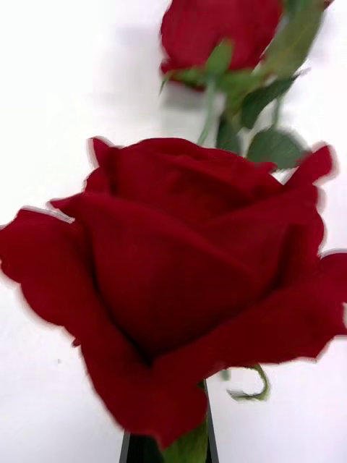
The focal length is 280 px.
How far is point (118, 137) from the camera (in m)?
0.225
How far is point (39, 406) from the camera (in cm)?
20.4
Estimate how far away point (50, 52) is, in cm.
21.2
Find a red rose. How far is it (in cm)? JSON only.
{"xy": [186, 32], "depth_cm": 18.5}
